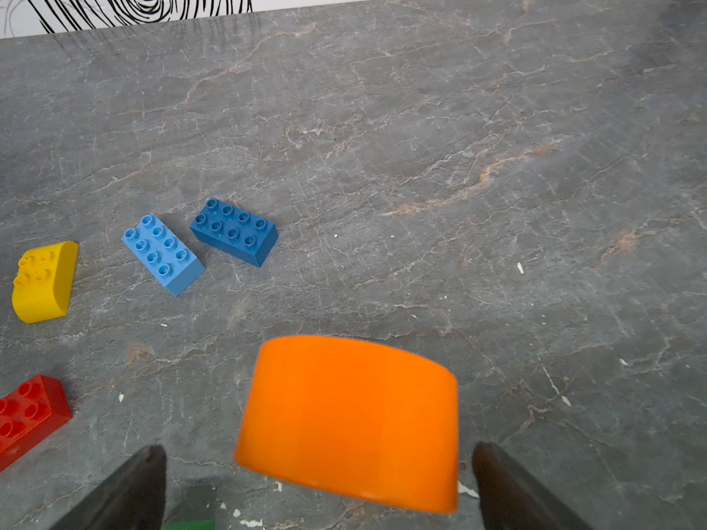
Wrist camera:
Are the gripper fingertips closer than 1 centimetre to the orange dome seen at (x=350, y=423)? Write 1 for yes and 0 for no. 0
